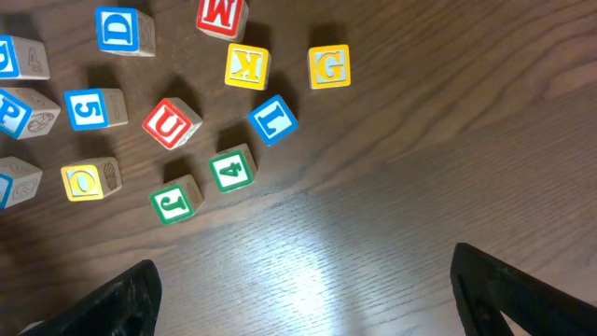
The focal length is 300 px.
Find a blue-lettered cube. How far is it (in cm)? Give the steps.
Location: (273, 119)
Edge pixels: (255, 132), (289, 109)
Span in the image = √((289 − 255)² + (132 − 109)²) = 41 px
Actual span ≈ 3.2 cm
Depth = focal length × actual span / span in the image = 300 × 3.2 / 41 = 23.4 cm
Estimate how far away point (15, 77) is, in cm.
23.0
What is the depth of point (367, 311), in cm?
31.5
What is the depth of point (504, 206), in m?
0.29
